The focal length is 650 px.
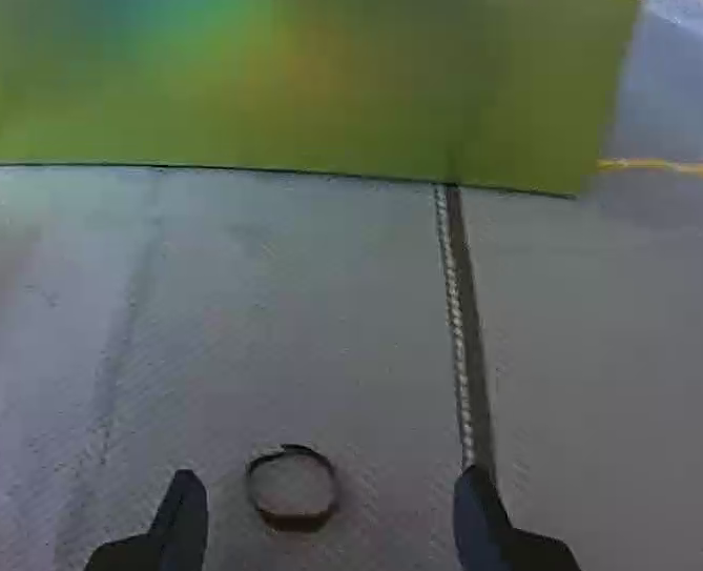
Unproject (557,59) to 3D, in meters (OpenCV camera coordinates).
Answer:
(0.055, -0.060, 0.159)

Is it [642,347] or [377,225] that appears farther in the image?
[377,225]

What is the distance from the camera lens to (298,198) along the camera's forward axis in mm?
194

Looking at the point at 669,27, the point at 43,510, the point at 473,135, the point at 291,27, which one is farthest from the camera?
the point at 669,27

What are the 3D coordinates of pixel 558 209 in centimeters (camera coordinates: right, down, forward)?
(6.4, -2.4, 19.4)

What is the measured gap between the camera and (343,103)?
177 mm

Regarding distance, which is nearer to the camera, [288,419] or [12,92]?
[288,419]

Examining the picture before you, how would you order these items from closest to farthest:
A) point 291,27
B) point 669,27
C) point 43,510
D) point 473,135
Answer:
point 43,510 < point 291,27 < point 473,135 < point 669,27

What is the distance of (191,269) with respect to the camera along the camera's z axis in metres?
0.176

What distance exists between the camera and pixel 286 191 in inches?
7.70

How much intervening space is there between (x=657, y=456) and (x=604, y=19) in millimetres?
110

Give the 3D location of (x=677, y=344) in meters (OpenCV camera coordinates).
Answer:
(0.090, 0.015, 0.162)

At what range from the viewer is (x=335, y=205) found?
0.632 feet

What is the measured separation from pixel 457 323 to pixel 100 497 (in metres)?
0.099

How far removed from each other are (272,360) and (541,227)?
0.295 feet

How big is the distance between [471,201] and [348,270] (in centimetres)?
4.7

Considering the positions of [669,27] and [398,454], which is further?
[669,27]

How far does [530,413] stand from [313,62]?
0.106 m

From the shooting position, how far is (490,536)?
8.8 centimetres

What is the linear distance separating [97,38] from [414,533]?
0.152m

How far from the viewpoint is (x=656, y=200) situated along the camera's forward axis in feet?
0.649

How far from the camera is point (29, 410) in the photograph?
5.77 inches

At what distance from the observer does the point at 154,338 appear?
0.530 feet
